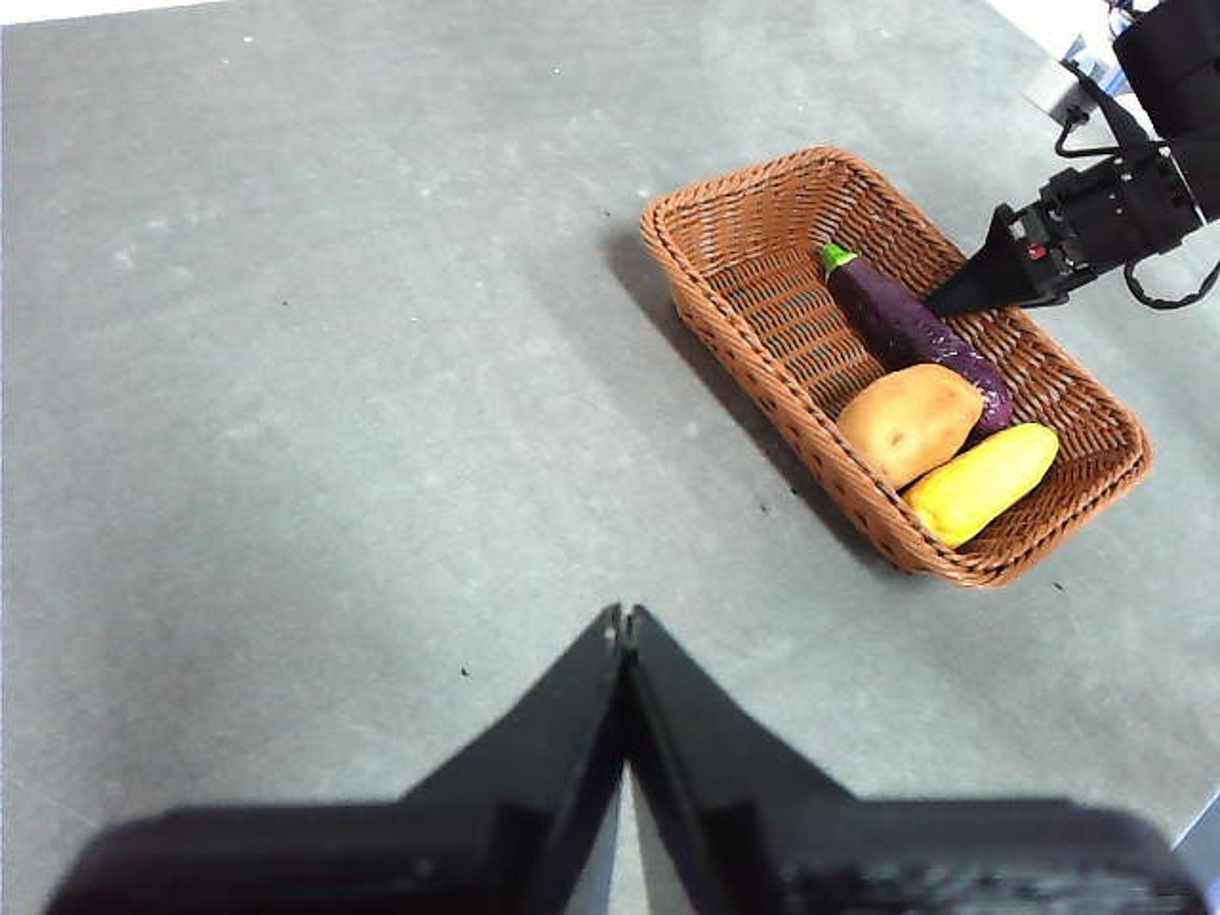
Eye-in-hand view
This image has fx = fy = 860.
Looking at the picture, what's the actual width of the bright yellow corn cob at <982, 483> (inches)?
I'd put it at 1.5 in.

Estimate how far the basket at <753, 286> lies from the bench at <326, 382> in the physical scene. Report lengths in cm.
~28.1 cm

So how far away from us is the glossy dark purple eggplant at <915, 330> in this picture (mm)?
Its depth is about 532 mm.

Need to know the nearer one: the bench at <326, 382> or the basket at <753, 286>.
The bench, I think.

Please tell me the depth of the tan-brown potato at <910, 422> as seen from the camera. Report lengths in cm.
47.1 cm.

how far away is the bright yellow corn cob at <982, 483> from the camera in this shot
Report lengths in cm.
46.0 cm.

